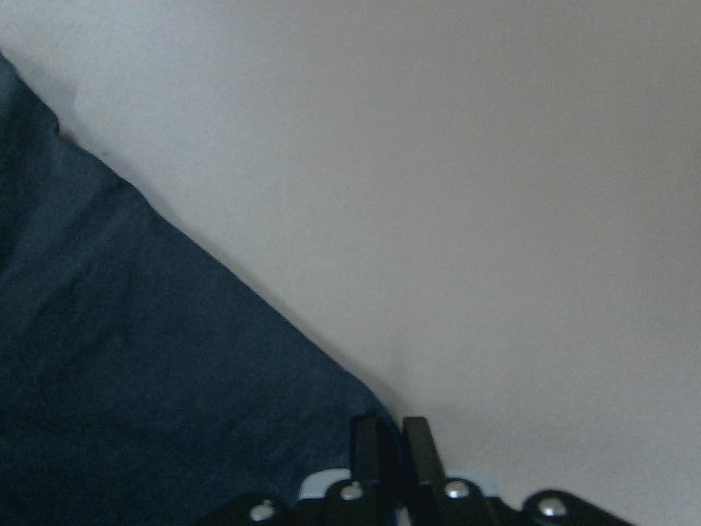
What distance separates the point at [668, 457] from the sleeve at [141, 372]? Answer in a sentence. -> They're about 7.4in apart.
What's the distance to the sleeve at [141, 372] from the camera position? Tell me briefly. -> Somewhere near 7.0in.
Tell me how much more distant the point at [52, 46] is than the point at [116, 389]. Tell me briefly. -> Just about 1.5in.
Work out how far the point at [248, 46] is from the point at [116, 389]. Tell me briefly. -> Straight line: 5.8in.
